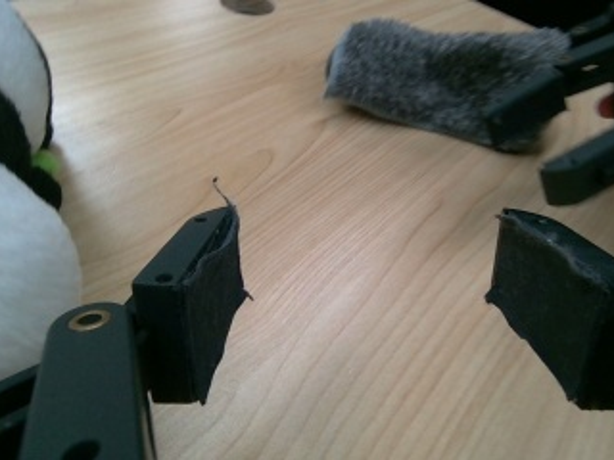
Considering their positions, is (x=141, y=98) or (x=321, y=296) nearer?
(x=321, y=296)

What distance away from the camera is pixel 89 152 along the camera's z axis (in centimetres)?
22.8

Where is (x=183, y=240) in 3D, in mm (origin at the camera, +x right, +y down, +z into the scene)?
(-25, 2, 87)

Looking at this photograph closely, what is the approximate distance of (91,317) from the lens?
0.07 metres

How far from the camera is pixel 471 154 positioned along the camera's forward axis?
0.903 ft

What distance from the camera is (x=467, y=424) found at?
158 mm

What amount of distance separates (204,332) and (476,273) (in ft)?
0.55

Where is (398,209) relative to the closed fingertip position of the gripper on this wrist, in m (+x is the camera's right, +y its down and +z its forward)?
(0.036, -0.013, 0.120)

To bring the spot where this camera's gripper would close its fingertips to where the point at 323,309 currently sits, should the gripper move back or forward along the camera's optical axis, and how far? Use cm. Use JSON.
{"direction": "forward", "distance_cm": 7.2}

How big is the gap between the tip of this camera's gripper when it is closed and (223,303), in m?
0.04

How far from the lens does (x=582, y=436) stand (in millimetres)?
160

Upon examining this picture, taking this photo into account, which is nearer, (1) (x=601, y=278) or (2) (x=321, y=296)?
(1) (x=601, y=278)

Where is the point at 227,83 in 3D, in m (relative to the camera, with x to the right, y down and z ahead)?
(-0.055, -0.102, 0.291)

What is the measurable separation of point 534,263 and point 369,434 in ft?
0.32

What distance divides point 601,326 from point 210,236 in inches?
2.92

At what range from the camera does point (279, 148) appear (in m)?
0.25

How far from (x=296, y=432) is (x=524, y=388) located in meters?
0.10

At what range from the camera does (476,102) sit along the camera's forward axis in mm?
277

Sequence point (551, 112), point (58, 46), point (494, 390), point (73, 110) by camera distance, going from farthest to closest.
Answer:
point (58, 46), point (73, 110), point (551, 112), point (494, 390)

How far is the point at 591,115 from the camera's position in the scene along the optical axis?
1.094 feet

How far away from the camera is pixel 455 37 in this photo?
0.27m

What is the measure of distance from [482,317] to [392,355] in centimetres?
5.1

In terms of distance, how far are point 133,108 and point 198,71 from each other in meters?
0.06

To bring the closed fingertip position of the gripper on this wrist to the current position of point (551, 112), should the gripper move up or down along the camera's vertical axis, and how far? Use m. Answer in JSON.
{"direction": "up", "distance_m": 0.061}

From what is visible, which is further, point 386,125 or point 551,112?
point 386,125

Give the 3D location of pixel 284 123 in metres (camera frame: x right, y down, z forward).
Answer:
(-0.014, -0.069, 0.269)

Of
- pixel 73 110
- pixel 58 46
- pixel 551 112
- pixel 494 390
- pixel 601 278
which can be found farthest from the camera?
pixel 58 46
